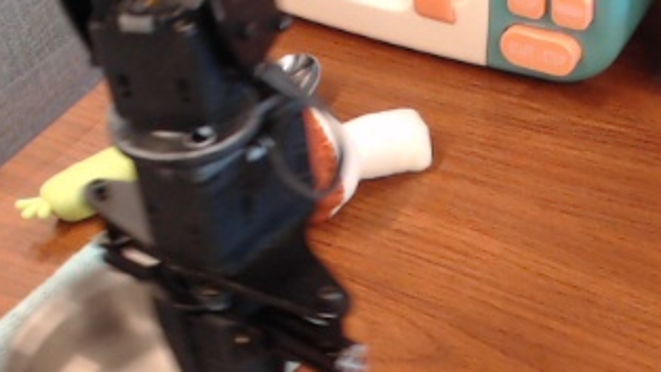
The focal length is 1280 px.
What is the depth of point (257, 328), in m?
0.381
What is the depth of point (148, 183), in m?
0.357
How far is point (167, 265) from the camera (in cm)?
39.2
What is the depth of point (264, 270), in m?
0.370
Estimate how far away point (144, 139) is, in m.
0.339
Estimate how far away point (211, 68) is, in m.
0.328
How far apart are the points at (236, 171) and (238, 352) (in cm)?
5.7
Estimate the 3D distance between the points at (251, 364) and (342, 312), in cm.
4.4
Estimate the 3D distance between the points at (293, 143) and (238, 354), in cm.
6.4
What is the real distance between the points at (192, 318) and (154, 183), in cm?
5.2
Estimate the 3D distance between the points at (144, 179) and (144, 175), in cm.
0.2
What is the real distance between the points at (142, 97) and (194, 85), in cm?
1.7
